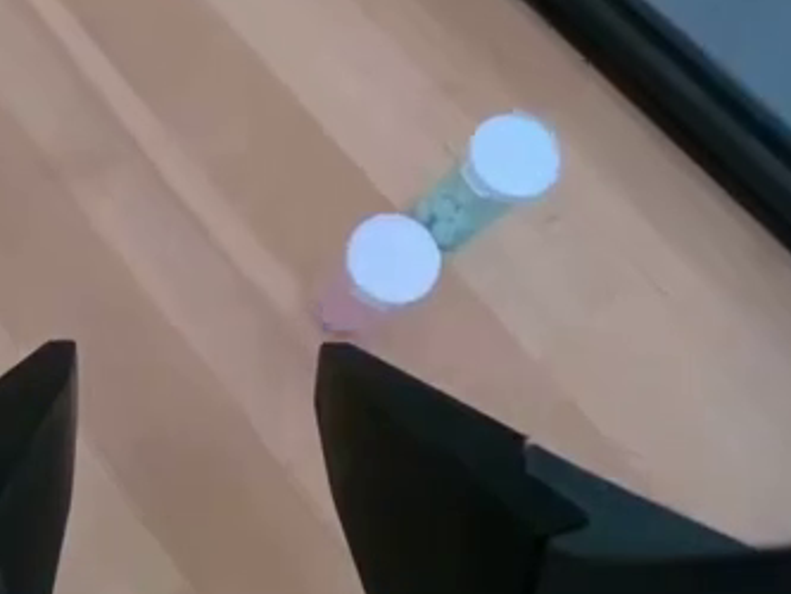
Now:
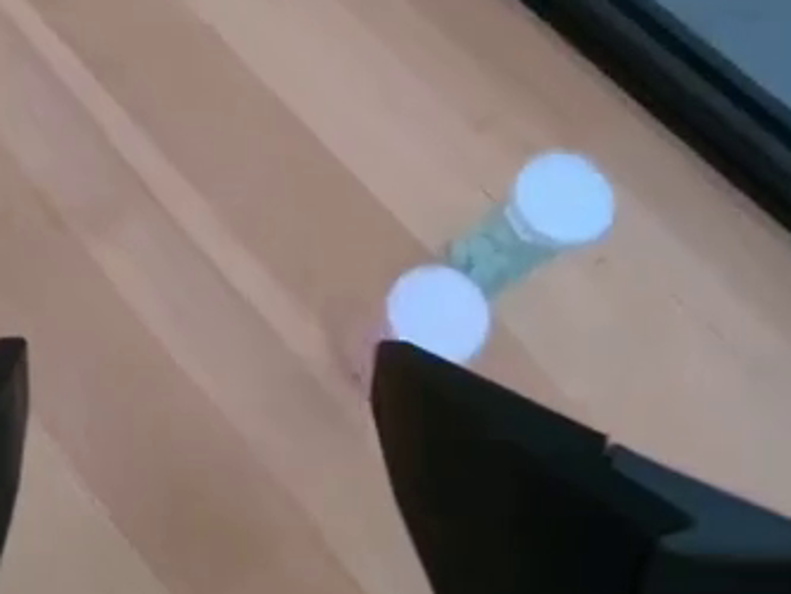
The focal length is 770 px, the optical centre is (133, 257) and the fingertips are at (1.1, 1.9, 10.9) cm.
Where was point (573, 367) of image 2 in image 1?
[523, 319]
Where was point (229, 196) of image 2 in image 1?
[209, 149]
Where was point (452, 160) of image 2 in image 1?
[419, 121]
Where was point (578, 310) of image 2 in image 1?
[530, 265]
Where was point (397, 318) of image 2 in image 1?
[354, 266]
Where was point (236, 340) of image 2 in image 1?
[212, 285]
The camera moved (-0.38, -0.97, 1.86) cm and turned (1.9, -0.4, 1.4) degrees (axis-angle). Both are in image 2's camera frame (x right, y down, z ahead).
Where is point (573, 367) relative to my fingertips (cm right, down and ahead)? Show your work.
Match in image 1: (523, 319)
Lens distortion: small
With the camera's turn undone = (523, 319) rotated by (-1.9, 0.4, -1.4) degrees = (533, 335)
Shift in x = 533 − 573 = -40 px
Pixels from centre = 533 − 133 = 400 px
Depth = (focal length × move right − pixels from centre × move ahead) ÷ shift = (770 × (-0.38) − 400 × 1.86) ÷ (-40) = (-292.6 − 744) ÷ (-40) = -1036.6 ÷ (-40) = 25.9 cm
Right of the camera ≈ 14.9 cm
Down from the camera ≈ 3.8 cm
From the fingertips = (right, down, depth) − fingertips = (14.9, 3.8, 25.9) − (1.1, 1.9, 10.9) = (13.8, 1.9, 15.0) cm
If I closed now, would that point be between the fingertips? no
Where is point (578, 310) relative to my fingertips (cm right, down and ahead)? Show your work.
Match in image 1: (530, 265)
Lens distortion: small
With the camera's turn undone = (530, 265) rotated by (-1.9, 0.4, -1.4) degrees = (537, 281)
Shift in x = 537 − 578 = -41 px
Pixels from centre = 537 − 133 = 404 px
Depth = (focal length × move right − pixels from centre × move ahead) ÷ shift = (770 × (-0.38) − 404 × 1.86) ÷ (-41) = (-292.6 − 751.44) ÷ (-41) = -1044.04 ÷ (-41) = 25.5 cm
Right of the camera = (x − centre x) × depth ÷ focal length = (578 − 133) × 25.5 ÷ 770 = 14.7 cm
Down from the camera = (y − centre y) × depth ÷ focal length = (310 − 257) × 25.5 ÷ 770 = 1.8 cm
From the fingertips = (right, down, depth) − fingertips = (14.7, 1.8, 25.5) − (1.1, 1.9, 10.9) = (13.6, -0.1, 14.6) cm
If I closed now, would that point be between the fingertips? no
